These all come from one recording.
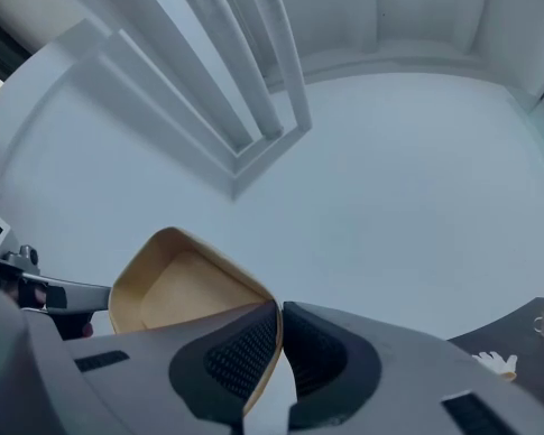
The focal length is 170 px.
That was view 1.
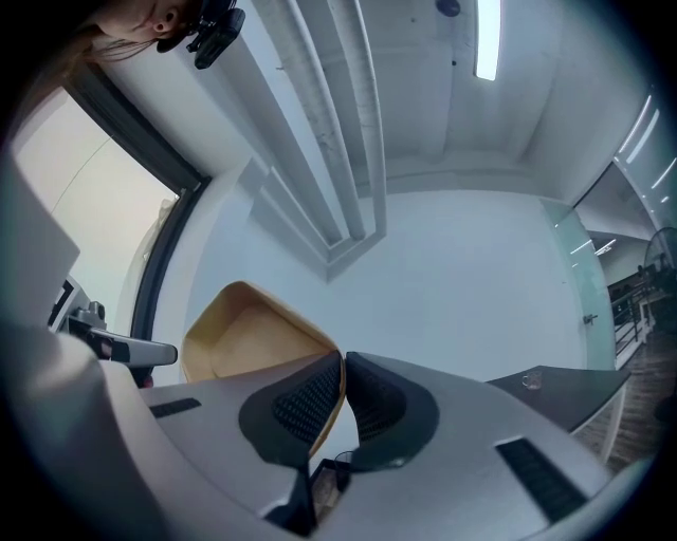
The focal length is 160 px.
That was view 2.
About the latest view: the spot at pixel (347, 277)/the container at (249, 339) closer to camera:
The container at (249, 339)
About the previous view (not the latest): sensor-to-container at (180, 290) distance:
152 mm
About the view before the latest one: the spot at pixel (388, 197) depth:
787 mm
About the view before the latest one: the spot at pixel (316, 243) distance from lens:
855 mm
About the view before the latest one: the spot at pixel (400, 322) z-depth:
604 mm
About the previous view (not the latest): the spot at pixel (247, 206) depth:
1070 mm
